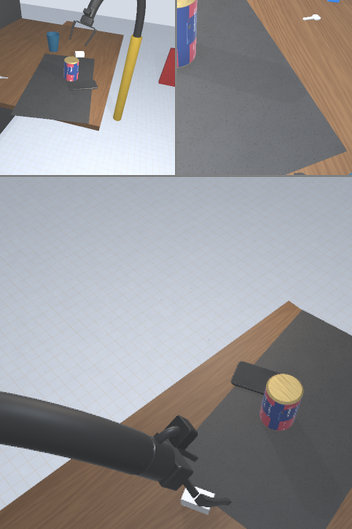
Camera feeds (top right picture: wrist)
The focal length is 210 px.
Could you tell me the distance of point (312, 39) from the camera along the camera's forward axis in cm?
47.6

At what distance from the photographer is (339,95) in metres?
0.388

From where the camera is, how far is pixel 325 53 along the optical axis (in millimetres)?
457

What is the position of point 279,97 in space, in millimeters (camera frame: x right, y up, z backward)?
(25, -16, -346)

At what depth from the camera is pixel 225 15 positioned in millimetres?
445

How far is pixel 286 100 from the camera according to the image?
0.345 metres

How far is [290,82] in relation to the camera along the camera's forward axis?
37.5cm

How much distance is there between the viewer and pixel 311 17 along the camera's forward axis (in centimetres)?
52.9

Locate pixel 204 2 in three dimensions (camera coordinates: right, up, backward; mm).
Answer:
(-132, 185, -455)

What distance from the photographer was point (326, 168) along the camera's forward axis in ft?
0.949

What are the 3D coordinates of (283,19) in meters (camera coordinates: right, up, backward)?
(0.041, 0.153, -0.496)

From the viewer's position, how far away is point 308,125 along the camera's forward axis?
326 mm
